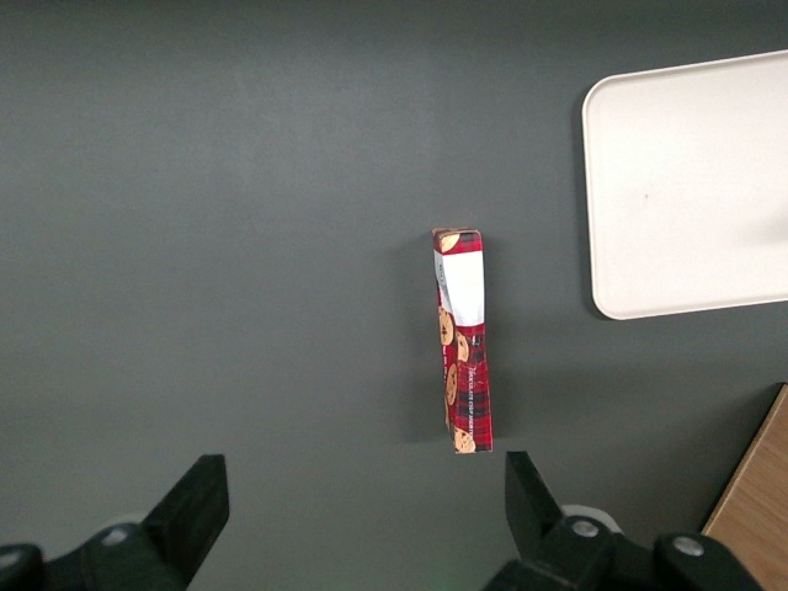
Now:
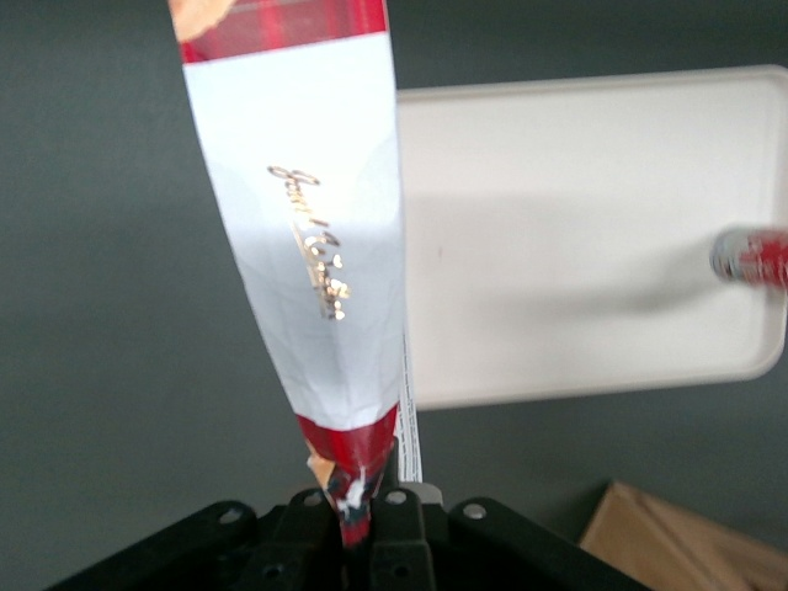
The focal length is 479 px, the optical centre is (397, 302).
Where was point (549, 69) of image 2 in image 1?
[741, 44]
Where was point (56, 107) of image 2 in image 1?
[369, 102]
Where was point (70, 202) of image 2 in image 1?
[374, 170]
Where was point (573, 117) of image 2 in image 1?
[760, 80]
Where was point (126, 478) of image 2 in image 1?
[401, 379]
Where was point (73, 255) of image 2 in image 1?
[374, 209]
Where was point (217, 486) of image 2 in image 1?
hidden
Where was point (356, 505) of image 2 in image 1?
moved
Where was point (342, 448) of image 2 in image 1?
moved
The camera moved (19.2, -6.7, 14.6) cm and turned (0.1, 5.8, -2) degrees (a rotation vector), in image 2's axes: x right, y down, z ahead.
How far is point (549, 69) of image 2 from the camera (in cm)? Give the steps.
Same point in image 1: (741, 44)
Lens distortion: small
Without the rotation = (741, 44) rotated by (-0.1, -5.8, 2) degrees = (680, 72)
Parallax in x = 680 - 549 = 131 px
Pixels from centre = 680 - 397 = 283 px
Depth = (focal length * move right - pixels from centre * move ahead) / parallax = (479 * 19.2 - 283 * 14.6) / 131 = (9196.8 - 4131.8) / 131 = 5065 / 131 = 38.7 cm
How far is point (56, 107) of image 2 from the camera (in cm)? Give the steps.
Same point in image 1: (369, 102)
Lens distortion: small
Without the rotation = (369, 102) rotated by (-0.1, -5.8, 2) degrees = (327, 99)
Parallax in x = 327 - 56 = 271 px
Pixels from centre = 327 - 397 = -70 px
Depth = (focal length * move right - pixels from centre * move ahead) / parallax = (479 * 19.2 - (-70) * 14.6) / 271 = (9196.8 - (-1022)) / 271 = 10218.8 / 271 = 37.7 cm
